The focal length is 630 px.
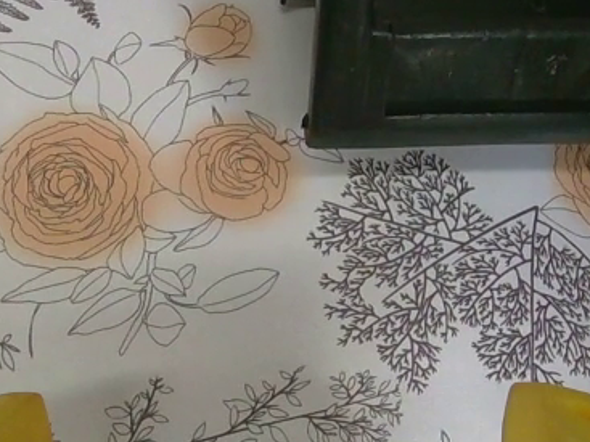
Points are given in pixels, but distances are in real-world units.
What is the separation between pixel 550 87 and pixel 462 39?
0.025 m

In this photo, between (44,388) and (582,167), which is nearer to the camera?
(44,388)

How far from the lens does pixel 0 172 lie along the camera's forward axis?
149 millimetres

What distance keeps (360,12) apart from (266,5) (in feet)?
0.206

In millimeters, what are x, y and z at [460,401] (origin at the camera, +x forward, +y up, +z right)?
(152, -42, 39)

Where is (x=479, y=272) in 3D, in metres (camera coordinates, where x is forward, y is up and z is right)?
(0.161, -0.013, 0.046)

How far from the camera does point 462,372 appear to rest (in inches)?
6.05

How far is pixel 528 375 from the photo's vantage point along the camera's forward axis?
15.6 centimetres

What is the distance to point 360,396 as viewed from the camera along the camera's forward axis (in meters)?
0.149

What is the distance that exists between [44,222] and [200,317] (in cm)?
4.4

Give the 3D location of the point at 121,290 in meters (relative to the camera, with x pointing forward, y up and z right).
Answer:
(0.147, -0.016, -0.041)

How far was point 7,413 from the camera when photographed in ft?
0.271

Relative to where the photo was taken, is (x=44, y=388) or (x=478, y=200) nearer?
(x=44, y=388)

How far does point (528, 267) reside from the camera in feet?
0.536

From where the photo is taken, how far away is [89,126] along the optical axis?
15.6 cm

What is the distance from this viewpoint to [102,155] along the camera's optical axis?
154 millimetres

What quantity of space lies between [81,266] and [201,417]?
45mm

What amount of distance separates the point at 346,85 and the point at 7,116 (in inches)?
3.43

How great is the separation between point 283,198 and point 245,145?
0.056 feet

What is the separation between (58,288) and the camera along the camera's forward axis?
0.144 meters
